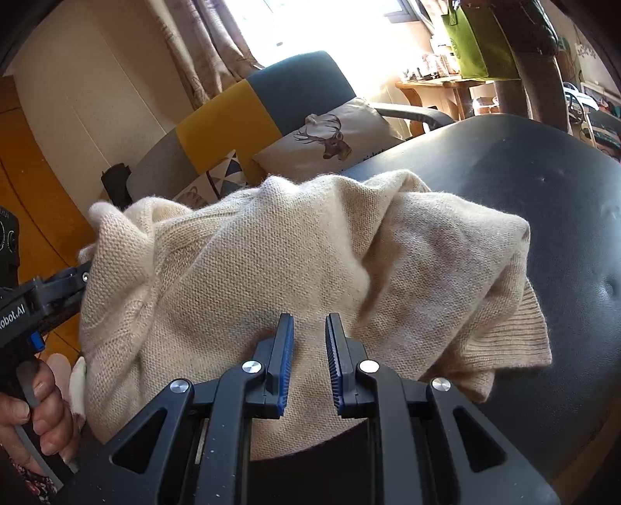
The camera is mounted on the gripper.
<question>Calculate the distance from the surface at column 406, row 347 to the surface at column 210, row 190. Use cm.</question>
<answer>Estimated: 86.6 centimeters.</answer>
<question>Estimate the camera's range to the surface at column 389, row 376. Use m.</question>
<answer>That's 0.069 meters.</answer>
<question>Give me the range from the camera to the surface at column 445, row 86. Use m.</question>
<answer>0.687 meters or so.</answer>
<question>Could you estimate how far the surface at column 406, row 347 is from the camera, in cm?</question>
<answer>11.1 centimeters or so.</answer>
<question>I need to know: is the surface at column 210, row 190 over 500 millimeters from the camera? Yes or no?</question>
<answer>yes</answer>
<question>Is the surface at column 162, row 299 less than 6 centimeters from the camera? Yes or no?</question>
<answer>no</answer>
